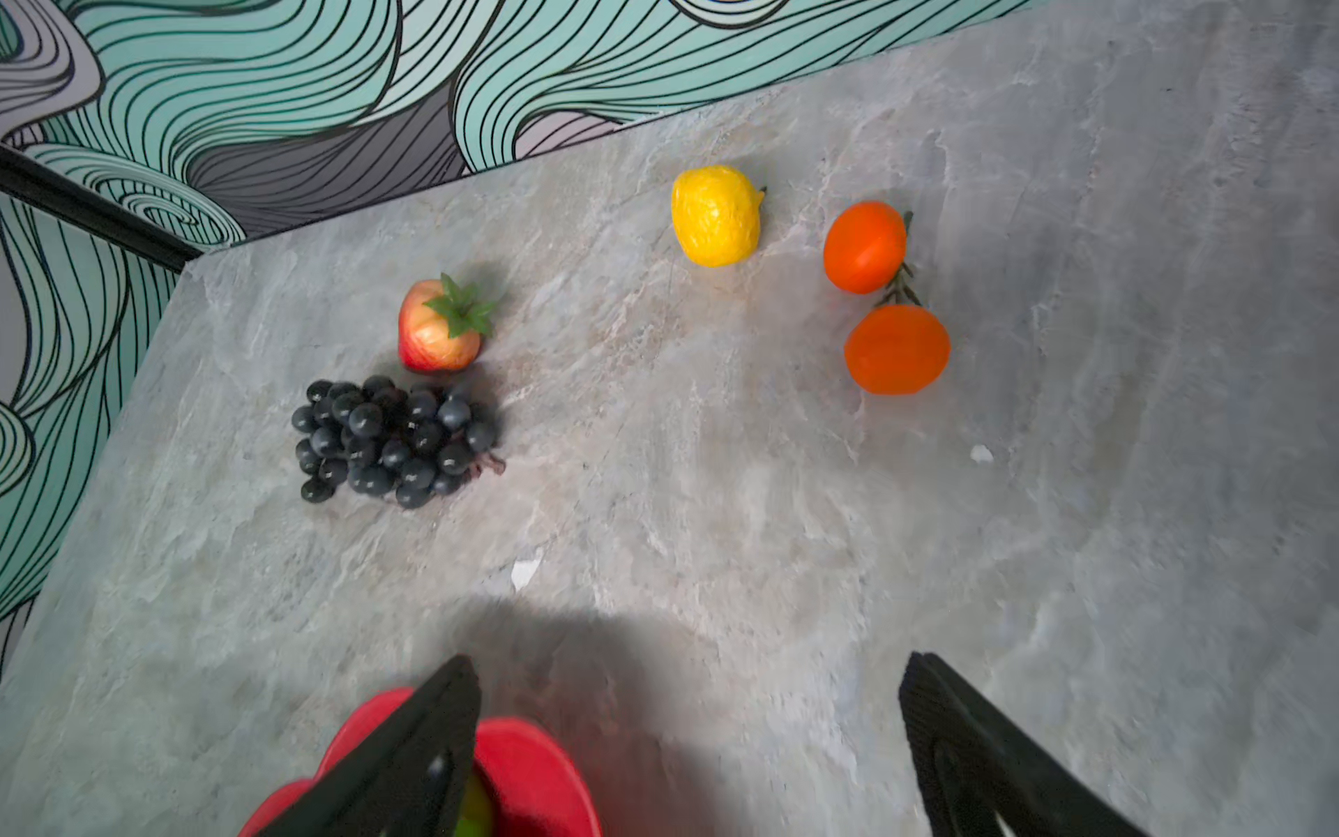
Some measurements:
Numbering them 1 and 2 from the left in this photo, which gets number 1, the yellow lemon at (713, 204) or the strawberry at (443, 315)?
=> The strawberry
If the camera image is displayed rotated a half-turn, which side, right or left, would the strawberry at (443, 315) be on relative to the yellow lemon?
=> Right
